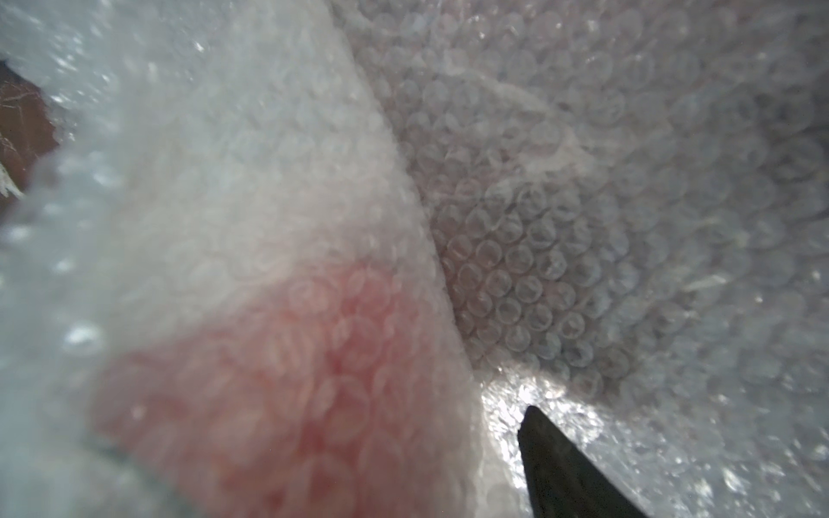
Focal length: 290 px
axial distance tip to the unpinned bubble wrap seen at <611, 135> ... 0.032 metres
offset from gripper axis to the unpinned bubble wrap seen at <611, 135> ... Right 0.061 metres, up 0.079 metres
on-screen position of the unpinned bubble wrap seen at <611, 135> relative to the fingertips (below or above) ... Above
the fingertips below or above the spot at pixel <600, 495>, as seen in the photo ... Above
